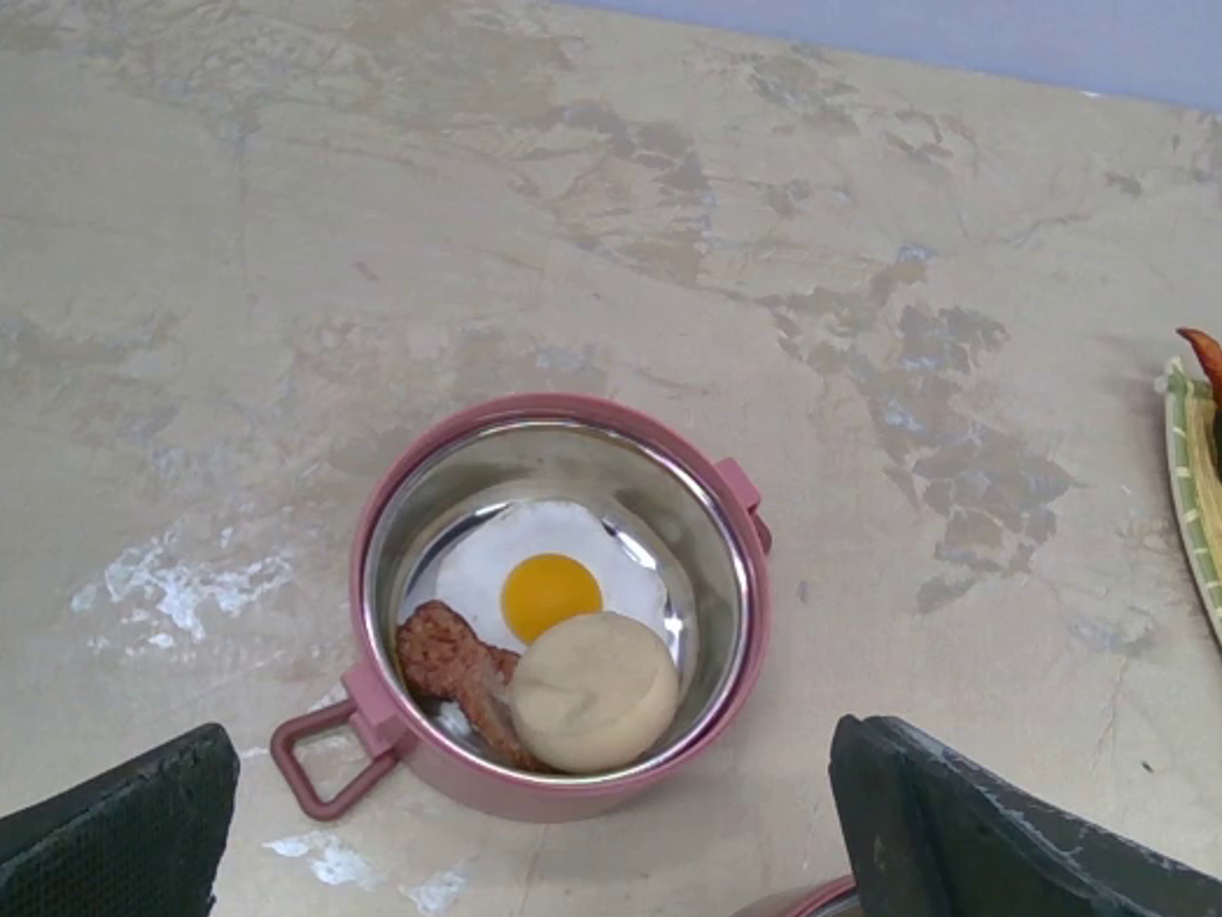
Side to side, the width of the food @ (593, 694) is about six centimetres.
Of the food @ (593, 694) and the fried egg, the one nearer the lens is the food.
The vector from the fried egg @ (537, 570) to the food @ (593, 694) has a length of eight centimetres.
